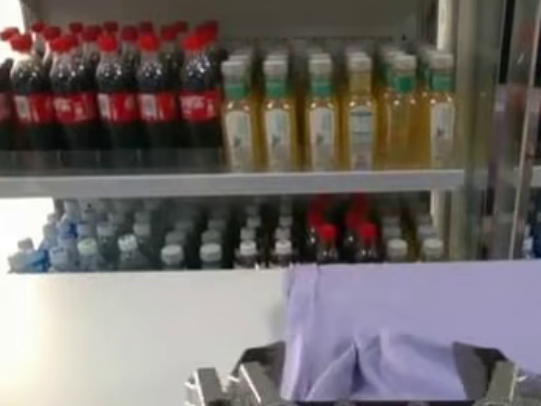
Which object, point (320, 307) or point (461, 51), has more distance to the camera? point (461, 51)
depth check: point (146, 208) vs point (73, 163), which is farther point (146, 208)
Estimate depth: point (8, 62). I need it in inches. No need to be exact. about 38in
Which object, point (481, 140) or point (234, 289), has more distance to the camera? point (481, 140)
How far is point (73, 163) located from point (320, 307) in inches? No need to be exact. about 29in
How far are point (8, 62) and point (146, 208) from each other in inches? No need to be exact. about 15in
